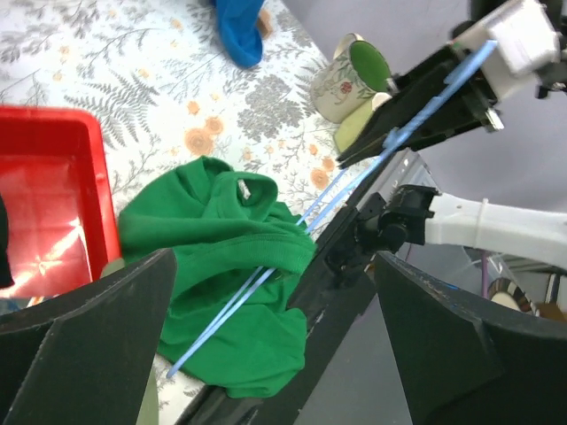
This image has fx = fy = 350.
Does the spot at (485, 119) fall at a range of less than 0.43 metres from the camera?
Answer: yes
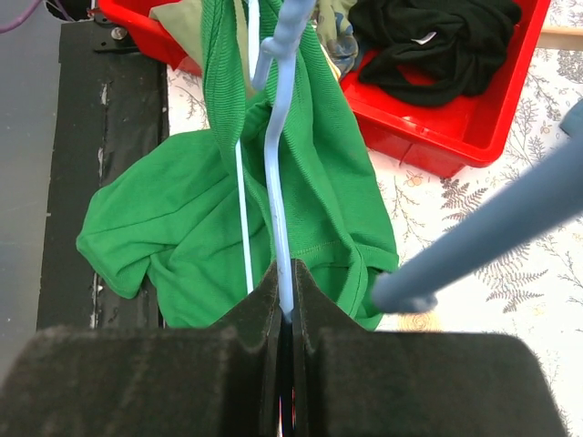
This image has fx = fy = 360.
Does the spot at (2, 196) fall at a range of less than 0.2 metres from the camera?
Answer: no
